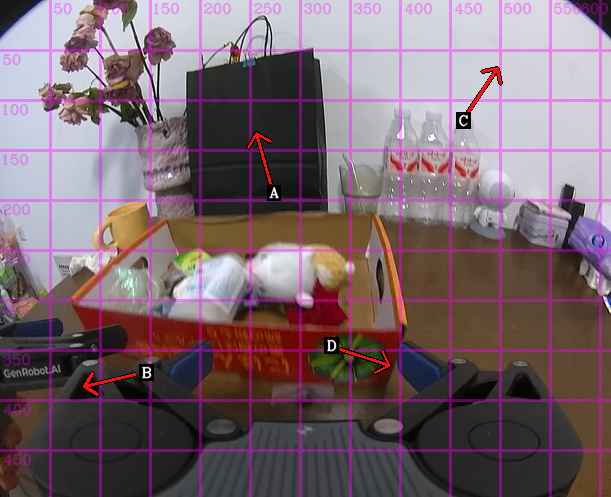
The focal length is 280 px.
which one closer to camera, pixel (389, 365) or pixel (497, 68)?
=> Pixel (389, 365).
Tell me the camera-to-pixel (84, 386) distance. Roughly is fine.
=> 6 cm.
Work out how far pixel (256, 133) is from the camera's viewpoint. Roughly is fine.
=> 45 cm.
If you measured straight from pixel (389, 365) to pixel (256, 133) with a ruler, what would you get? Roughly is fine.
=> 42 cm.
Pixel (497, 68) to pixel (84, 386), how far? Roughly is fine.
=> 71 cm.
